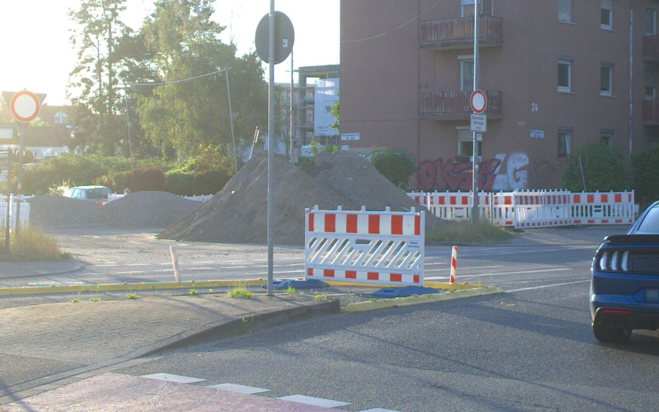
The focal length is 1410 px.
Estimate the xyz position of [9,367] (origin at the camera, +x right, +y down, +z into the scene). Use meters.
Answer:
(-2.52, 1.26, 11.13)

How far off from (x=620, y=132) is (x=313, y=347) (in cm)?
4763

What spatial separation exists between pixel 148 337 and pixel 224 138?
64541 millimetres

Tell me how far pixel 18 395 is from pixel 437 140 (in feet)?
156

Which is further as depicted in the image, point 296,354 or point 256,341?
point 256,341

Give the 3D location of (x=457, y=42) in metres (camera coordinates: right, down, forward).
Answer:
(4.98, -6.33, 54.73)

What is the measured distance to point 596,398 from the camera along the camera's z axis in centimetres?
990

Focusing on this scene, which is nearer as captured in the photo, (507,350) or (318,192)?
(507,350)

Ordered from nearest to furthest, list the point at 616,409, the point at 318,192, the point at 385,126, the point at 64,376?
the point at 616,409 → the point at 64,376 → the point at 318,192 → the point at 385,126

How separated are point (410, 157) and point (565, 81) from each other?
745 cm

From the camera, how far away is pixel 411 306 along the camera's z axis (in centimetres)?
1627

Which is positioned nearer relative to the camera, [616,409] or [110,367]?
[616,409]

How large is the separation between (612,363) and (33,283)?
1077 cm

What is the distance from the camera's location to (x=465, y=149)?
5588 cm

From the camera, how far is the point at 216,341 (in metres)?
12.7

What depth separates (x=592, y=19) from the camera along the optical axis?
56422 millimetres

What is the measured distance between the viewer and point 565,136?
54.9m

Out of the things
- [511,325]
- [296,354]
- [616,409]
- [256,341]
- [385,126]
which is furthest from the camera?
[385,126]

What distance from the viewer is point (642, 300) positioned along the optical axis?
37.4 ft

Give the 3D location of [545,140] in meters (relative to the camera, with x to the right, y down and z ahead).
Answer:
(8.27, -2.49, 53.82)

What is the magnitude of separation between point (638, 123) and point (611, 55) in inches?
142

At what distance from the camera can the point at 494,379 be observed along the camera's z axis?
10.9m

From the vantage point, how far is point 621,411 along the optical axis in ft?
31.1
